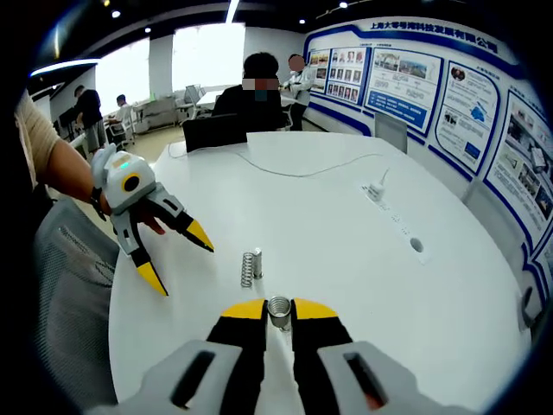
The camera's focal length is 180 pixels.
Depth check: is the spot at pixel (391, 293) in front of the spot at pixel (318, 111) from the camera's point of view?
yes
Based on this photo, what's the distance between the spot at pixel (284, 366) and the spot at pixel (136, 136) in millimetres?
5289
the depth at the spot at pixel (136, 136) in millimetres?
3290
How much extra distance from the camera does the spot at pixel (288, 158) have compared with the spot at pixel (333, 307) in millimetres?
324
What's farther from the viewpoint: the spot at pixel (187, 98) or the spot at pixel (284, 366)?
spot at pixel (187, 98)
